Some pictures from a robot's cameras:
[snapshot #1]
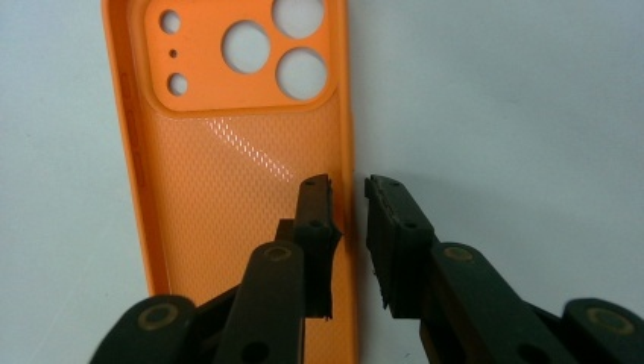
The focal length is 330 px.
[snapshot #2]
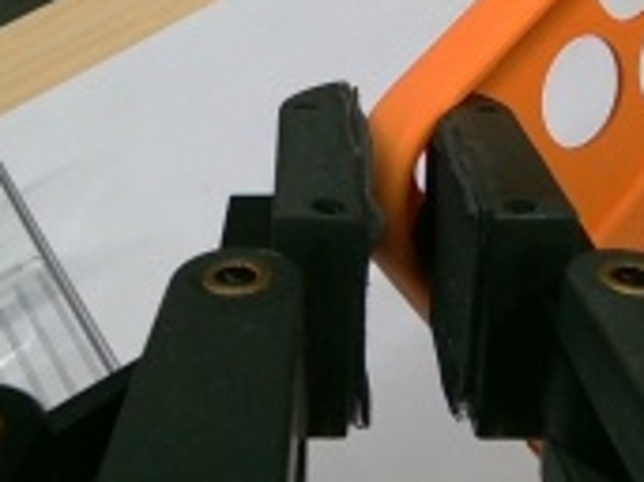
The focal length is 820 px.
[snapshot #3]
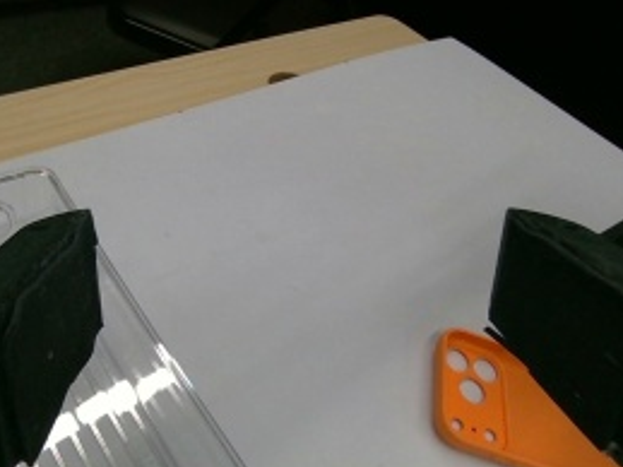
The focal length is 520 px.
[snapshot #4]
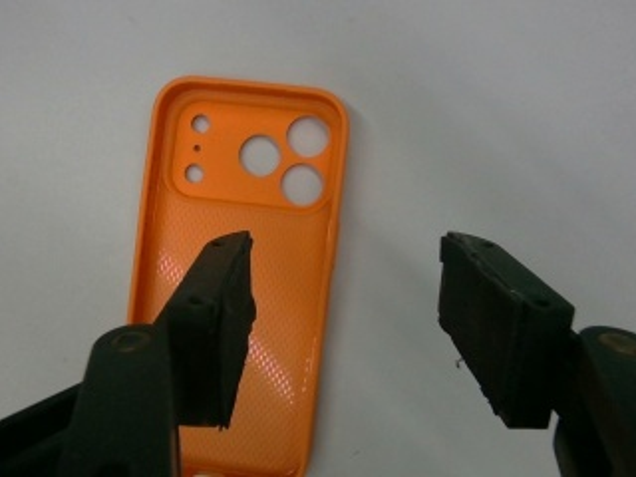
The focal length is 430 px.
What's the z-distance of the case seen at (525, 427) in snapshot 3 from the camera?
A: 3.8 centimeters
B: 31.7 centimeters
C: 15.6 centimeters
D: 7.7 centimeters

B

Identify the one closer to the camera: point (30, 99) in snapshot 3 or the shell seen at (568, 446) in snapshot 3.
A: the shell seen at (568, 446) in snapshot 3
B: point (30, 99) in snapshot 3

A

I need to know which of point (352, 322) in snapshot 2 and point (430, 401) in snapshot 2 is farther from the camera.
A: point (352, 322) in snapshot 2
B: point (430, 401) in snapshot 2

B

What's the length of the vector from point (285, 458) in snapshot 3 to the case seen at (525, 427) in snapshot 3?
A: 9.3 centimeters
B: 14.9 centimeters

B

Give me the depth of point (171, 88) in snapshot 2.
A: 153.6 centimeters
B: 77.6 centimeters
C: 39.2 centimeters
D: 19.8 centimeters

C

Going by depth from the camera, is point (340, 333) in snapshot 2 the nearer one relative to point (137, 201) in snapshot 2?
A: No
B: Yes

B

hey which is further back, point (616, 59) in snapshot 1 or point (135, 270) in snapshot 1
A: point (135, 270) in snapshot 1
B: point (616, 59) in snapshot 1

A

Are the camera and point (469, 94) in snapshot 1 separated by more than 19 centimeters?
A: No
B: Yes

A

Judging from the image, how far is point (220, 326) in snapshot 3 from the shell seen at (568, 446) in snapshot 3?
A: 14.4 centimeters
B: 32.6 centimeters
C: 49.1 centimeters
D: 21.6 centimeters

D

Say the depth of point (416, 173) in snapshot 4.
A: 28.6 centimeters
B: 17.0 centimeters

B

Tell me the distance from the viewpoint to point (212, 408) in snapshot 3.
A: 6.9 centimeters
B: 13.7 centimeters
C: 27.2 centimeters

C

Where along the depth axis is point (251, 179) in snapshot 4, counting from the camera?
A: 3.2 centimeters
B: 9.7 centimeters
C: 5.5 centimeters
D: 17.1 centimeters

D

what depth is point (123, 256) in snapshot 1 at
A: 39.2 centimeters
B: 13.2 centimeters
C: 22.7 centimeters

B

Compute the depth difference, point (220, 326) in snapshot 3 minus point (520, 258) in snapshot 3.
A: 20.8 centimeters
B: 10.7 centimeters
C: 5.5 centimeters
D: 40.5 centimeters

A

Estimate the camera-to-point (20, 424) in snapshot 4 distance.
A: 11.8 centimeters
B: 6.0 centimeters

B

